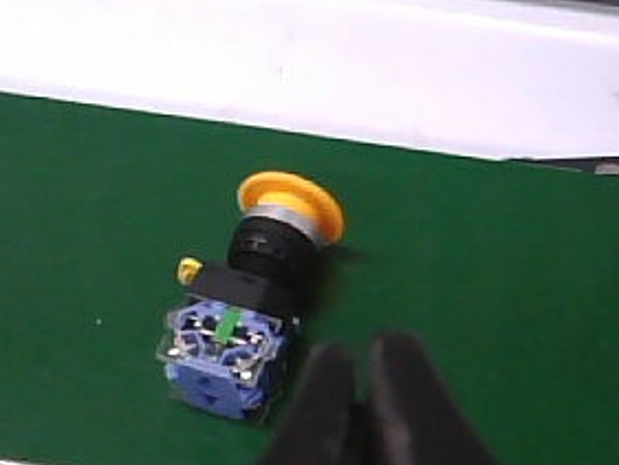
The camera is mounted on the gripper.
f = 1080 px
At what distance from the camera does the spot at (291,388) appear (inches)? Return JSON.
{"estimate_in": 13.8}
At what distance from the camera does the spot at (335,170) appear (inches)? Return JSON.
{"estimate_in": 15.9}
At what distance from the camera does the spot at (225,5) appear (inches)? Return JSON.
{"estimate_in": 22.0}
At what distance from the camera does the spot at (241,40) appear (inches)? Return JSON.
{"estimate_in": 21.4}
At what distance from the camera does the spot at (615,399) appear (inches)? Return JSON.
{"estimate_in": 13.6}
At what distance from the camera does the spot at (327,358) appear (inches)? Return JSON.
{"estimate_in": 4.2}
